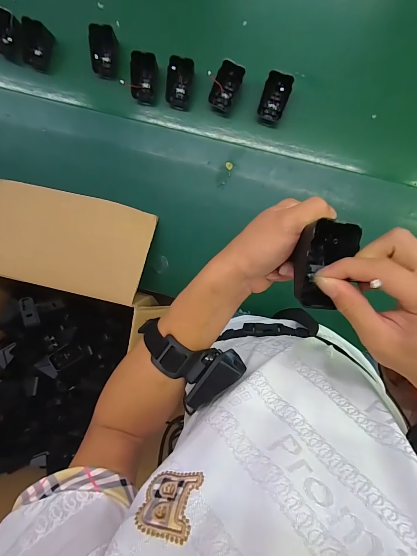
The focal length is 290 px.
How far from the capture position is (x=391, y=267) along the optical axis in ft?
0.669

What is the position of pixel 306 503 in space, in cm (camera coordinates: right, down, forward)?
(6.3, 14.5, 18.9)

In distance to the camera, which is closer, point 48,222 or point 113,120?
point 113,120

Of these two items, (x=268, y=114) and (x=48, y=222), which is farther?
(x=48, y=222)

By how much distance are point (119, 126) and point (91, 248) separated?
0.871 ft

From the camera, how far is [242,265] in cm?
25.2

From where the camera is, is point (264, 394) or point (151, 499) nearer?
point (151, 499)

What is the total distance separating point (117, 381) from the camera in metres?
0.308

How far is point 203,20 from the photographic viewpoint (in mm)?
527

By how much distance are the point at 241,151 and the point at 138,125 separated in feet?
0.666

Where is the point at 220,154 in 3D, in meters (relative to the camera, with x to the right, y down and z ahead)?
(0.021, -0.220, 0.528)

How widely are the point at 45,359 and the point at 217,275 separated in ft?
1.979

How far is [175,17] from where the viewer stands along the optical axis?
535 mm

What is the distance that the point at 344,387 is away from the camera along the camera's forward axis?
0.976 ft

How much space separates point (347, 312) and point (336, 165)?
381mm

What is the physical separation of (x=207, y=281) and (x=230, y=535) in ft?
0.564

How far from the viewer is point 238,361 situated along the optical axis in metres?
0.293

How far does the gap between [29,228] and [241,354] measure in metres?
0.512

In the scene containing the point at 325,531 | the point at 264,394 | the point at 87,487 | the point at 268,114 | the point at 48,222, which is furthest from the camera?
the point at 48,222

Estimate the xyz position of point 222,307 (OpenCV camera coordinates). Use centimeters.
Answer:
(1.3, 2.7, 27.8)

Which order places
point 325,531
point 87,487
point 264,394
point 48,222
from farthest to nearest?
point 48,222, point 264,394, point 87,487, point 325,531

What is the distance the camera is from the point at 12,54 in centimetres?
54.8

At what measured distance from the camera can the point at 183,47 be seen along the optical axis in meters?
0.532
